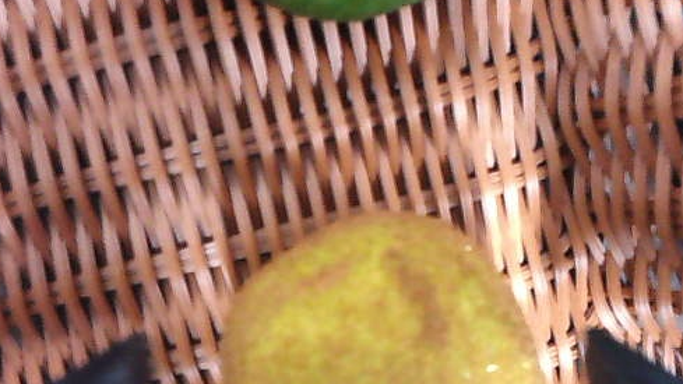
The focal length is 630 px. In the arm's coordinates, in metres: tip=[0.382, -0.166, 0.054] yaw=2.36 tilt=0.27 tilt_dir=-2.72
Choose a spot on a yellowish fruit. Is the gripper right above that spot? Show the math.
Yellowish fruit: pixel (386, 379)
Spot straight below the gripper: (373, 347)
Error right in the image ≈ -0.001 m
Error up in the image ≈ 0.006 m (as if seen from straight overhead; perspective puts the point's pixel below the landing spot)
Image right, in the arm's axes = (cos(yaw), sin(yaw)) = (cos(2.36), sin(2.36)) = (-0.710, 0.704)
Image up, in the arm's axes = (-sin(yaw), cos(yaw)) = (-0.704, -0.710)
Move = error right · image right + error up · image up = -0.001 · (-0.710, 0.704) + 0.006 · (-0.704, -0.710) = (-0.004, -0.005) m
Target = tip + move = (0.382, -0.166) + (-0.004, -0.005) = (0.378, -0.171) m
Length of the move = √((-0.004)² + (-0.005)²) = 0.006 m
Lined up (within 0.02 m)? 0.006 < 0.02, so yes
